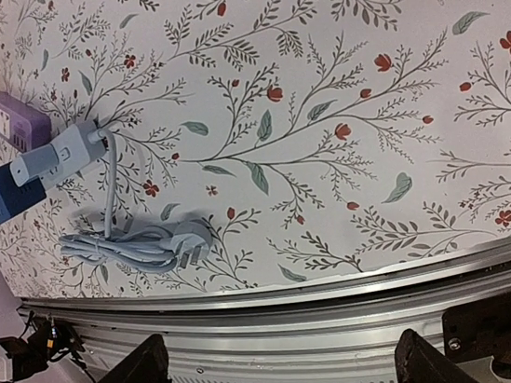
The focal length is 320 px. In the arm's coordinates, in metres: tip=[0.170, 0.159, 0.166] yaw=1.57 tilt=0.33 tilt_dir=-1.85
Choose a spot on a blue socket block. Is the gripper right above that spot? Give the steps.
Blue socket block: pixel (8, 199)
Going straight down, the gripper lands at: (345, 189)
Offset right in the picture ≈ -0.343 m
Offset up in the picture ≈ -0.015 m
Picture right, in the arm's axes = (cos(yaw), sin(yaw)) = (cos(1.57), sin(1.57)) = (0.001, 1.000)
Picture up, in the arm's axes = (-sin(yaw), cos(yaw)) = (-1.000, 0.001)
Move = offset right × picture right + offset up × picture up = -0.343 × (0.001, 1.000) + (-0.015) × (-1.000, 0.001) = (0.015, -0.343) m
New position = tip + move = (0.170, 0.159) + (0.015, -0.343) = (0.185, -0.184) m
Length of the move = √(0.015² + (-0.343)²) = 0.343 m
Lined up (within 0.02 m)? 0.343 ≥ 0.02, so no
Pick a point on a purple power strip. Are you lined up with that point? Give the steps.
Purple power strip: pixel (22, 125)
Going straight down, the gripper lands at: (345, 189)
Offset right in the picture ≈ -0.361 m
Offset up in the picture ≈ 0.061 m
Picture right, in the arm's axes = (cos(yaw), sin(yaw)) = (cos(1.57), sin(1.57)) = (0.001, 1.000)
Picture up, in the arm's axes = (-sin(yaw), cos(yaw)) = (-1.000, 0.001)
Move = offset right × picture right + offset up × picture up = -0.361 × (0.001, 1.000) + 0.061 × (-1.000, 0.001) = (-0.061, -0.361) m
New position = tip + move = (0.170, 0.159) + (-0.061, -0.361) = (0.109, -0.202) m
Length of the move = √((-0.061)² + (-0.361)²) = 0.366 m
Lined up (within 0.02 m)? 0.366 ≥ 0.02, so no
